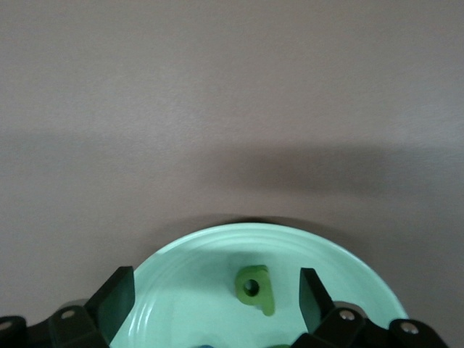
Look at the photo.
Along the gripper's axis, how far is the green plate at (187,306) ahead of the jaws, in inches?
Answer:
Still 1.1 inches.
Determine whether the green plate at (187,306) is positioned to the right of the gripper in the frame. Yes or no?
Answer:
No.
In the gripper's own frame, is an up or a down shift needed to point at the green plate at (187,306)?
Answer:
It's down in the gripper's frame.
